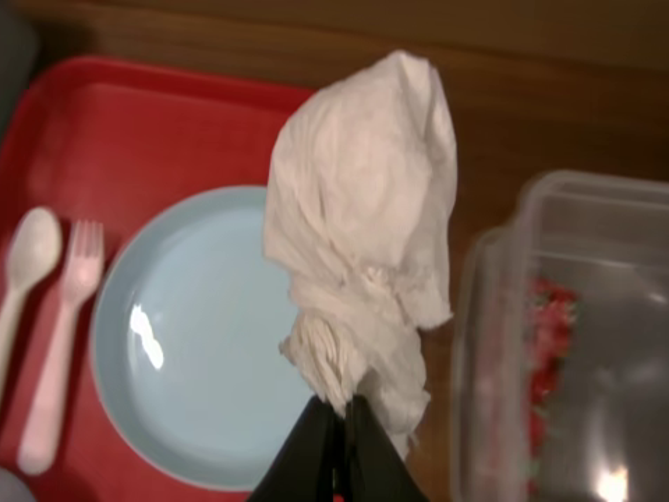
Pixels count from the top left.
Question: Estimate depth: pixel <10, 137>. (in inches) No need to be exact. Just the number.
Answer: 12

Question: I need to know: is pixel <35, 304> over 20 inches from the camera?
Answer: No.

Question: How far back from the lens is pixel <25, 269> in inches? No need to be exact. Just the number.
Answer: 12

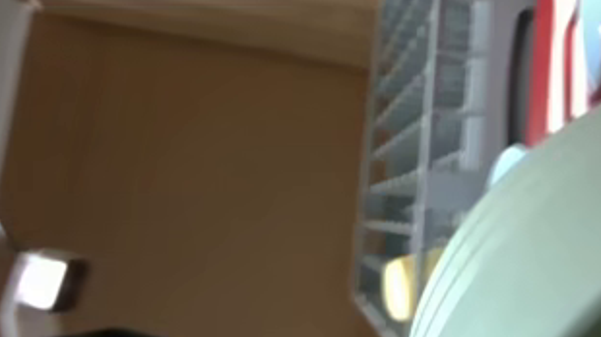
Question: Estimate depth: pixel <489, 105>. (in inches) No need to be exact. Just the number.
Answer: 21

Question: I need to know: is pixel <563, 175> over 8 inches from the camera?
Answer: No.

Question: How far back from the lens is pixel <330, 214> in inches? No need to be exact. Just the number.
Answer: 45

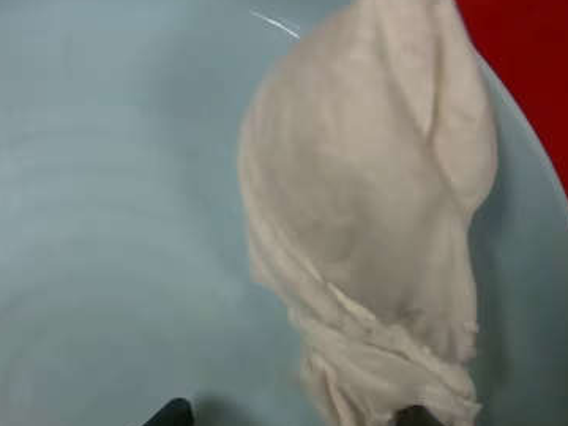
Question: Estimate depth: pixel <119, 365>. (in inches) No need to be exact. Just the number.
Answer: 4

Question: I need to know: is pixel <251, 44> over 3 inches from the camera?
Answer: Yes.

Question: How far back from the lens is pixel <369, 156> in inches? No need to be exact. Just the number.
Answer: 4

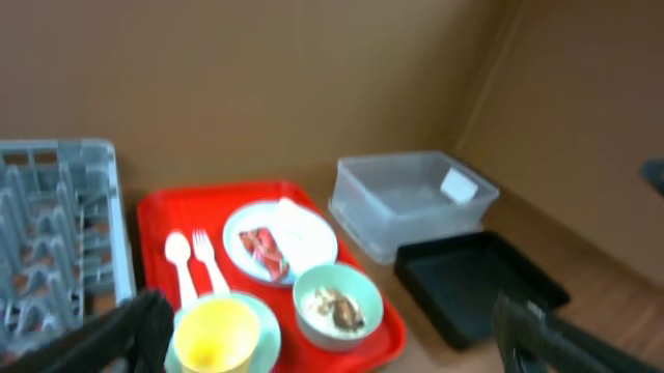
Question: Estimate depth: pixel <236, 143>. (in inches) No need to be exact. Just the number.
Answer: 26

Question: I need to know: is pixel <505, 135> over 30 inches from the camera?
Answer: Yes.

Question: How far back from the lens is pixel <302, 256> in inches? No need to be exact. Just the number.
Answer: 21

